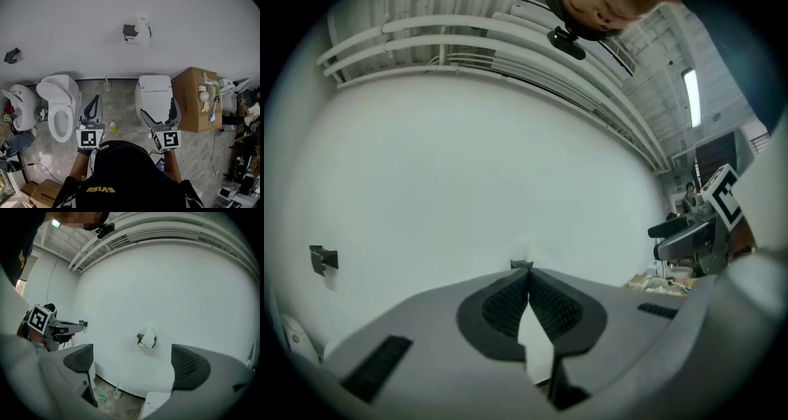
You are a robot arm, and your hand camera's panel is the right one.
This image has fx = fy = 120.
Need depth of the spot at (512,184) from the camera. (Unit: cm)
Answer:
Approximately 65.0cm.
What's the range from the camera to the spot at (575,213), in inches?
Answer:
About 31.0in.
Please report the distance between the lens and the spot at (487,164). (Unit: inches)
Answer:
It's about 24.2in away.
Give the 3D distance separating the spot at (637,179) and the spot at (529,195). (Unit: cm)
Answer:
About 184.3cm apart.
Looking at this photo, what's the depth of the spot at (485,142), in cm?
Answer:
About 63.2cm.
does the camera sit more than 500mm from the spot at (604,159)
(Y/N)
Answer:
Y
